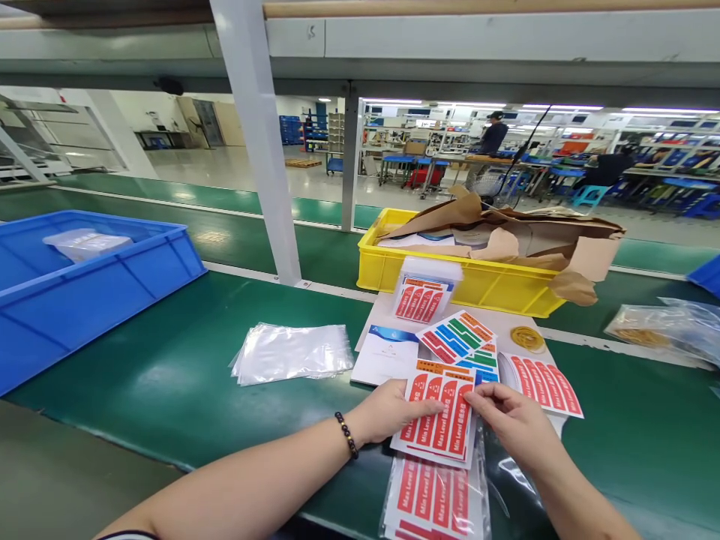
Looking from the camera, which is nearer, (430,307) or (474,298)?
(430,307)

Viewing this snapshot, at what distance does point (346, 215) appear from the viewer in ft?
2.906

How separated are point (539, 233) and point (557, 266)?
14.3 centimetres

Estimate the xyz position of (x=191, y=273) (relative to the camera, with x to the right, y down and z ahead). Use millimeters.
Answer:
(-428, 13, 600)

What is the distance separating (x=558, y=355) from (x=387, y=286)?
0.384 m

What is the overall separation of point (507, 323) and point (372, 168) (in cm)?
551.9

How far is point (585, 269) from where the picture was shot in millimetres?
372

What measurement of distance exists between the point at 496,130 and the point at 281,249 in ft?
12.774

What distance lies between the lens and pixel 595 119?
3141mm

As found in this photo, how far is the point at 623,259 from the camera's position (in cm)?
99.8

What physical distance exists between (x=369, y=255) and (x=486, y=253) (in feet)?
0.806

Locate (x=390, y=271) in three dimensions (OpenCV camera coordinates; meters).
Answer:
(0.070, 0.006, 0.548)

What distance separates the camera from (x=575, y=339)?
0.493m

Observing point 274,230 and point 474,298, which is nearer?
point 274,230

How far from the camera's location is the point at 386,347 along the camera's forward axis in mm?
424

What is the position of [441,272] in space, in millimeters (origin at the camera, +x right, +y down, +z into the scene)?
(160, 6, 459)

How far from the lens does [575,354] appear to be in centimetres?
45.9

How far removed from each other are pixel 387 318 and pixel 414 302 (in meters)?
0.077

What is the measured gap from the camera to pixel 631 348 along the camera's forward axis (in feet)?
1.567

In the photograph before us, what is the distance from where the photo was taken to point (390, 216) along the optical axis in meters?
0.775
